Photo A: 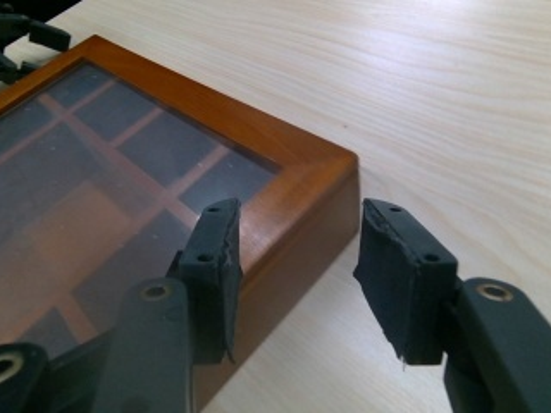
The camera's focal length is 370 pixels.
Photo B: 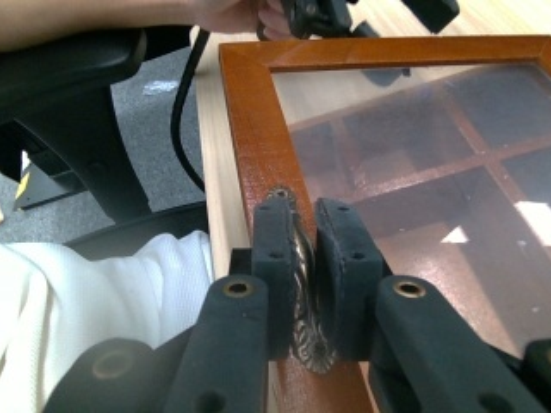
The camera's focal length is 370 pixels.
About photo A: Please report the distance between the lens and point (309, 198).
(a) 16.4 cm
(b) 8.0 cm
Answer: (a)
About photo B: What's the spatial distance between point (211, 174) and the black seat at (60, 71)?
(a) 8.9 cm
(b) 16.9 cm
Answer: (b)
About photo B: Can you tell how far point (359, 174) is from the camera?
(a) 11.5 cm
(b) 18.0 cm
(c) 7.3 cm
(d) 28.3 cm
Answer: (b)
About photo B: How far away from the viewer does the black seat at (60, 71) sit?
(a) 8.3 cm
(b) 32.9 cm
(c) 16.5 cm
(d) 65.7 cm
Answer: (b)
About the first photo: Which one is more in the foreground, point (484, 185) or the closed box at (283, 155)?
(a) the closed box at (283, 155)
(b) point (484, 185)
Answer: (a)
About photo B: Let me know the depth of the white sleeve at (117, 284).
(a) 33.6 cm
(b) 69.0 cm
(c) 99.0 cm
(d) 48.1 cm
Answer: (a)
